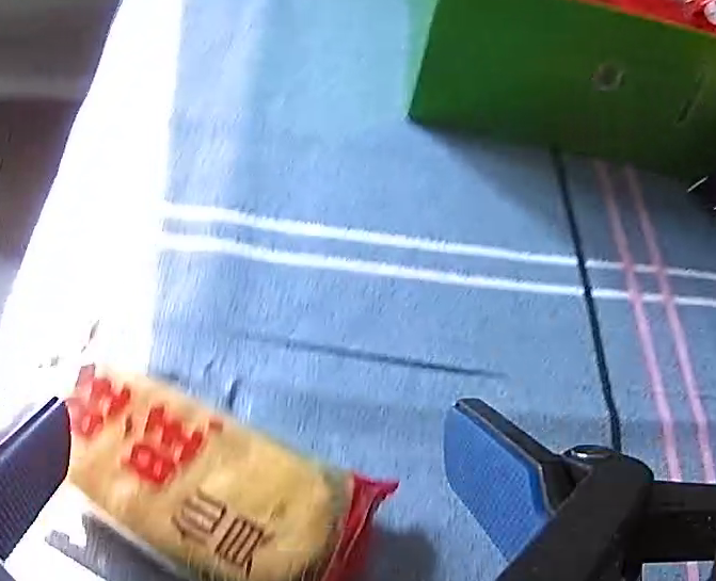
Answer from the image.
### Find the depth of the blue striped cloth near 338,193. Roughly is fine. Reply in plain English.
The blue striped cloth near 338,193 sits about 278 millimetres away.

### Find the depth of the spot at pixel 176,151. Roughly is fine. Reply in plain English.
The spot at pixel 176,151 sits about 276 millimetres away.

### Find the depth of the spot at pixel 200,506. Roughly is fine. Reply in plain English.
The spot at pixel 200,506 sits about 178 millimetres away.

### Find the depth of the spot at pixel 446,79. Roughly is fine. Reply in plain English.
The spot at pixel 446,79 sits about 294 millimetres away.

### Find the depth of the spot at pixel 365,187. Roughly is fine. Reply in plain English.
The spot at pixel 365,187 sits about 283 millimetres away.

### Find the depth of the spot at pixel 245,531. Roughly is fine. Reply in plain English.
The spot at pixel 245,531 sits about 177 millimetres away.

### How far back from the spot at pixel 595,482 is the spot at pixel 656,362 along the optical axis? Roughly is fine. Reply in plain English.
Something like 157 millimetres.

